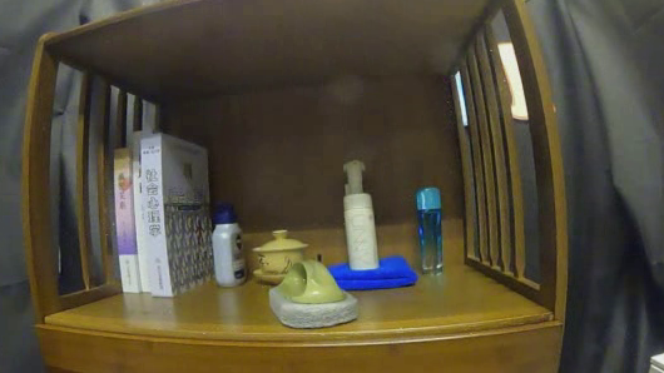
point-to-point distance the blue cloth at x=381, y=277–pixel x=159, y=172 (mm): 331
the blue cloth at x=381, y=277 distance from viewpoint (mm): 508
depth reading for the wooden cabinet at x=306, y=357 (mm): 312
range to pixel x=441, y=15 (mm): 439
